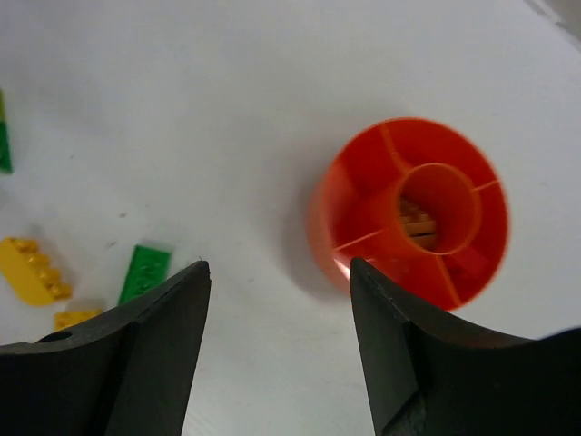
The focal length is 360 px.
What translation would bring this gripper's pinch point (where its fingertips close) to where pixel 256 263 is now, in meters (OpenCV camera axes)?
(-0.028, 0.021, 0.184)

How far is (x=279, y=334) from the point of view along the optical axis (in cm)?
32.7

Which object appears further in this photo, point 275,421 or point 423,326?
point 275,421

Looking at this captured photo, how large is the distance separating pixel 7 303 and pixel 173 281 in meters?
0.27

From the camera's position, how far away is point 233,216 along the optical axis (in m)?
0.34

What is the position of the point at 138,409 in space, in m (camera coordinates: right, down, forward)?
(-0.034, 0.042, 0.080)

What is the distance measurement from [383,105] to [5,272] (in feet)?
1.21

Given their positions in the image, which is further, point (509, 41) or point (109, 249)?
point (509, 41)

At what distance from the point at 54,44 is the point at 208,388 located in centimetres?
34.5

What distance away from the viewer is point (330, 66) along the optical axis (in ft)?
1.22

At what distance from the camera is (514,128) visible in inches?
15.54

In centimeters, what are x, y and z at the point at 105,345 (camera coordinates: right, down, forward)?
(-3.5, 2.4, 6.7)

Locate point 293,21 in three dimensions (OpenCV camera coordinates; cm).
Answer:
(0.1, -20.8, 37.2)

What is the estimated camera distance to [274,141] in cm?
35.1

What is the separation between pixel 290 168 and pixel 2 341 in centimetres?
28.6

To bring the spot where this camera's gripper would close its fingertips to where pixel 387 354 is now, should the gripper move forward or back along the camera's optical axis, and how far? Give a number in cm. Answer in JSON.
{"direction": "back", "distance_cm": 5.9}

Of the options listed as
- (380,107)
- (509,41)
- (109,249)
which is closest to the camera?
(109,249)

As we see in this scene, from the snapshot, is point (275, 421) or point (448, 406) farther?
point (275, 421)

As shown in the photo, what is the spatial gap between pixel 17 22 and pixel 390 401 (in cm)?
43.4

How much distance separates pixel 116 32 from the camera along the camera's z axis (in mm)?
342

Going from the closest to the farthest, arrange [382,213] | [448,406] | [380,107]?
[448,406], [382,213], [380,107]

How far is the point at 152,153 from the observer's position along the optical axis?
332 millimetres

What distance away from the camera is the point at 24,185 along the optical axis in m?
0.31

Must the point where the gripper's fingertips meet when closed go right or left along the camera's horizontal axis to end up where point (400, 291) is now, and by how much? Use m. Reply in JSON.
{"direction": "right", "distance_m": 0.037}

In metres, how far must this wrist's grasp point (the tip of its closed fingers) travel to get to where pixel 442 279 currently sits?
0.16

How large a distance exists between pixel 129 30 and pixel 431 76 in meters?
0.31

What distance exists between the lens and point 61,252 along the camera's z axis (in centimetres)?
30.9
